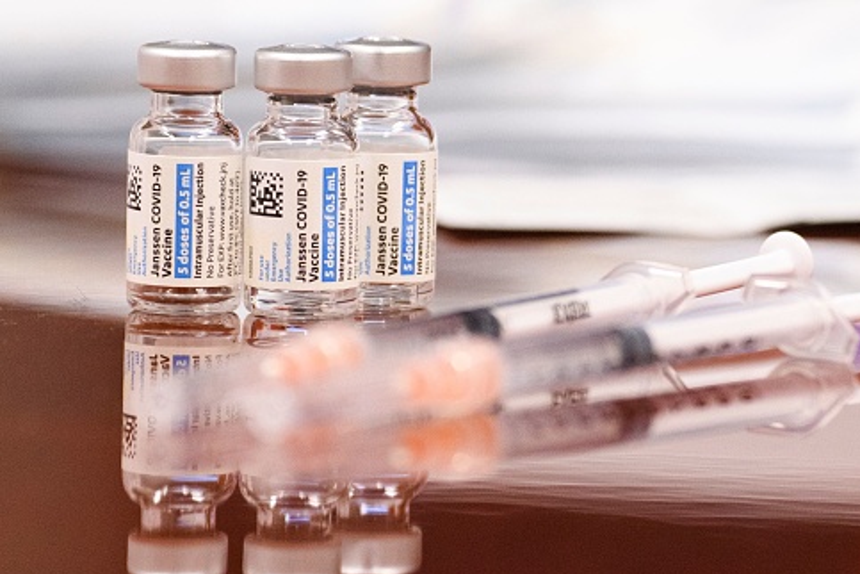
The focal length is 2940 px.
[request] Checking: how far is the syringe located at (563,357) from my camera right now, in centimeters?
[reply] Somewhere near 41.8 cm.
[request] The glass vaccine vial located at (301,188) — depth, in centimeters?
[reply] Roughly 44.5 cm.
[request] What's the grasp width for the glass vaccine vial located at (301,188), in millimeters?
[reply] Roughly 16 mm.
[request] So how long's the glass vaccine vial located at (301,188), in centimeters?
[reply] 4.1 cm or so.
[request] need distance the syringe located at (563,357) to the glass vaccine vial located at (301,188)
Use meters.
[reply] roughly 0.054 m
